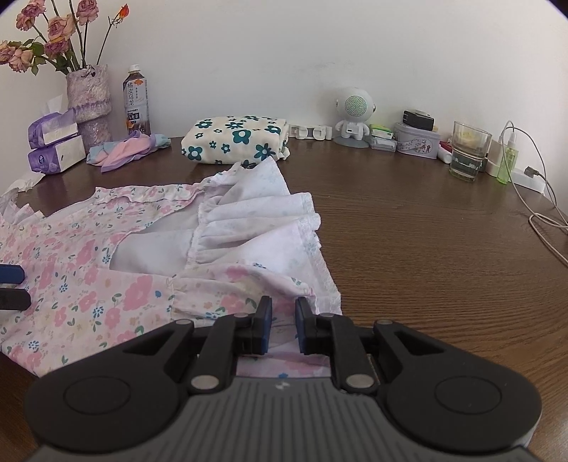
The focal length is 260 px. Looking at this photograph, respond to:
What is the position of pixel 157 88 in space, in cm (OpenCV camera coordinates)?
(-32.5, -39.1, 54.7)

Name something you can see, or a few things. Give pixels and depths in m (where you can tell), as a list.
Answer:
- glass [470, 149]
- pink floral garment [89, 277]: 0.170 m
- brown wooden table [426, 249]: 0.236 m

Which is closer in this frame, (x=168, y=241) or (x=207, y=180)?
(x=168, y=241)

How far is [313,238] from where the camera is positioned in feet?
0.705

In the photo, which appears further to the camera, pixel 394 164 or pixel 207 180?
pixel 394 164

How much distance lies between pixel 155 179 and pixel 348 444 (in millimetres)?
411

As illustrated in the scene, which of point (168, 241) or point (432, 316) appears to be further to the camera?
point (168, 241)

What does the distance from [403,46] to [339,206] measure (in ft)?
1.614

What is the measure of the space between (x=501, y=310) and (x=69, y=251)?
40.3 cm

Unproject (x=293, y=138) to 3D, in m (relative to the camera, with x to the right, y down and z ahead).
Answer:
(0.022, -0.229, 0.570)

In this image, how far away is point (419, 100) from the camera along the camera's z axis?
0.524m

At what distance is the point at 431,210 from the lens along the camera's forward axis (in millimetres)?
307

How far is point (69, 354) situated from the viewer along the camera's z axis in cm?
11.9

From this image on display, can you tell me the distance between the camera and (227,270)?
15.6 cm

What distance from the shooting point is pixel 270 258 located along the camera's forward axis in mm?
188

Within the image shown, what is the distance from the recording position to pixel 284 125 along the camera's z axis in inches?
16.86

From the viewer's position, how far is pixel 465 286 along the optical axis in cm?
19.2

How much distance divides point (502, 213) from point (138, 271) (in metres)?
0.489
